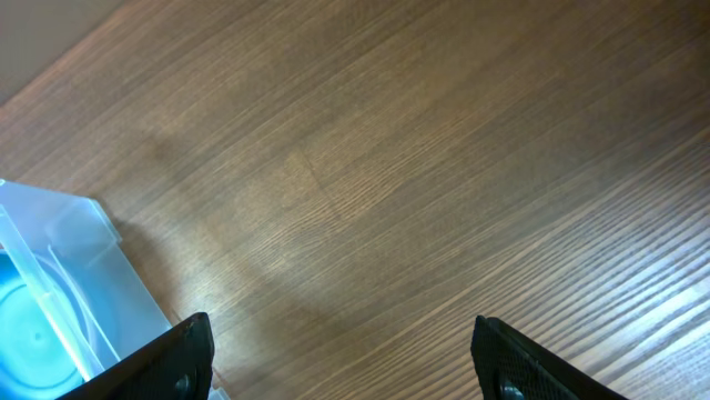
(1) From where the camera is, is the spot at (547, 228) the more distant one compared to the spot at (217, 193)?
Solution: No.
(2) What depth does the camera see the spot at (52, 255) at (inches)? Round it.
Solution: 12 inches.
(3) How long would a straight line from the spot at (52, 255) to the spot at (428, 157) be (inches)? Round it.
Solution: 14 inches.
